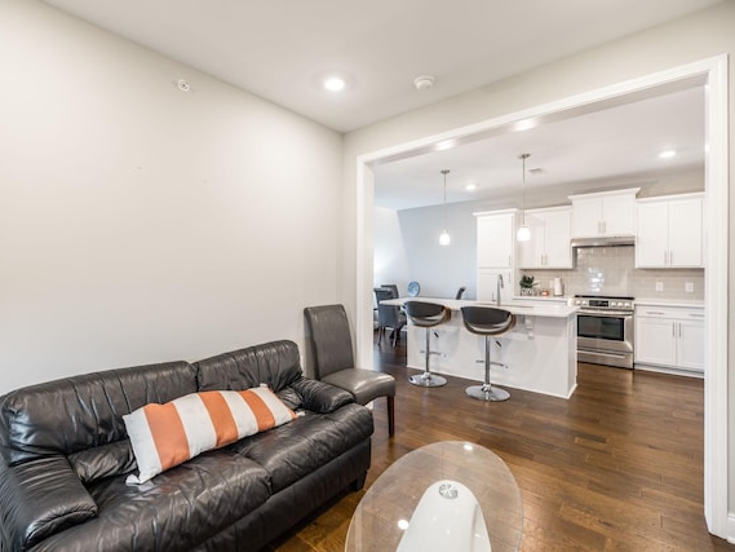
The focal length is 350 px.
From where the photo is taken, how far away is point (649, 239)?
517 centimetres

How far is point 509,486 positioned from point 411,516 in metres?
0.61

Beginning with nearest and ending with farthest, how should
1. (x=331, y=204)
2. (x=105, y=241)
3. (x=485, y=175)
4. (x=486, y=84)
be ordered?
(x=105, y=241), (x=486, y=84), (x=331, y=204), (x=485, y=175)

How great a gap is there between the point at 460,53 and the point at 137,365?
9.38 feet

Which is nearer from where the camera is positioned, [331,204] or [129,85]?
[129,85]

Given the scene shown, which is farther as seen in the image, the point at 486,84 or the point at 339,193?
the point at 339,193

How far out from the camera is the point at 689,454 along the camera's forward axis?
281 centimetres

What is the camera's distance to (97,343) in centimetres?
198

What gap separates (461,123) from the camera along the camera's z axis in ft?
9.10

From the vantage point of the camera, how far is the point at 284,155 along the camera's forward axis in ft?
9.96

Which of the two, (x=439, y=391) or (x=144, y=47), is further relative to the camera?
(x=439, y=391)

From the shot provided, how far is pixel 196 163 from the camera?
2419mm

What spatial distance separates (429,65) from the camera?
2416 mm

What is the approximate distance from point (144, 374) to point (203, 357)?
52cm

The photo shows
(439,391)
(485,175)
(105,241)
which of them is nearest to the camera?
(105,241)

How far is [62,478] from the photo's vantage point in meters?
1.38

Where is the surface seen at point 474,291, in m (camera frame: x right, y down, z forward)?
(2.16, 0.31, 7.15)

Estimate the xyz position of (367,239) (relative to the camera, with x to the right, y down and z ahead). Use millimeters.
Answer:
(-6, -357, 3465)

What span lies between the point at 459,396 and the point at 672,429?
186 cm

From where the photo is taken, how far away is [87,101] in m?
1.94

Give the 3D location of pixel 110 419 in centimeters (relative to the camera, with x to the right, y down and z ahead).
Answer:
(-132, 73, 175)

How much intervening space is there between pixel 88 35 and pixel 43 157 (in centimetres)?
77

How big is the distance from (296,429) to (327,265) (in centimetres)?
171
